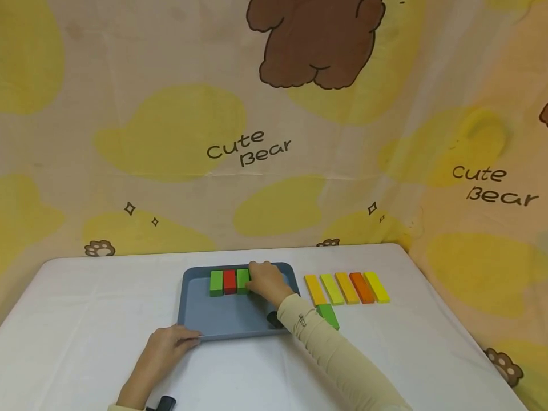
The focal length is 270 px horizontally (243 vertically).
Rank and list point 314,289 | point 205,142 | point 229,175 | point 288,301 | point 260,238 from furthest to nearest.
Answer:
point 260,238 → point 314,289 → point 229,175 → point 205,142 → point 288,301

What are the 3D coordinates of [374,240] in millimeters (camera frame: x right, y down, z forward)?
(311, 121, 856)

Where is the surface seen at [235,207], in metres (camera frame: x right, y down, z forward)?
(-0.099, 0.005, 0.674)

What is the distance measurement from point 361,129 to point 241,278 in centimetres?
47.6

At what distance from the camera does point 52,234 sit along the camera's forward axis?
61.7cm

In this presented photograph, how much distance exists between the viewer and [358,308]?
2.139ft

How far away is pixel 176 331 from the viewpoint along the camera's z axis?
0.485 m

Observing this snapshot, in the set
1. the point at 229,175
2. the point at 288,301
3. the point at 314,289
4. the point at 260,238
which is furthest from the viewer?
the point at 260,238

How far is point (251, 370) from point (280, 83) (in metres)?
0.610

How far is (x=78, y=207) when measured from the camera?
592 millimetres

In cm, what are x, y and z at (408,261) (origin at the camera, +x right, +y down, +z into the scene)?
(38.6, 18.0, 80.4)

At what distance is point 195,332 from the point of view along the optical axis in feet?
1.706

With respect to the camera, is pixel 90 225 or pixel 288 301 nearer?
pixel 288 301

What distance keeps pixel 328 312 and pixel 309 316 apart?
0.152 metres

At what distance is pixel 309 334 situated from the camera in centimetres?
46.1

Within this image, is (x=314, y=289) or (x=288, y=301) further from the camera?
(x=314, y=289)

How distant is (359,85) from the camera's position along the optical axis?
1.759 feet

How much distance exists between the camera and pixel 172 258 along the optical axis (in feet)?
2.422

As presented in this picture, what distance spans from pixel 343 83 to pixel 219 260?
0.555 m

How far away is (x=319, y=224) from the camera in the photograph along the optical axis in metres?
0.764

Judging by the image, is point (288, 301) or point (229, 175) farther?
point (229, 175)

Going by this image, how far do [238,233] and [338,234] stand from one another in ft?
0.965

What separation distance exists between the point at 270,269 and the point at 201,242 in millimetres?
242
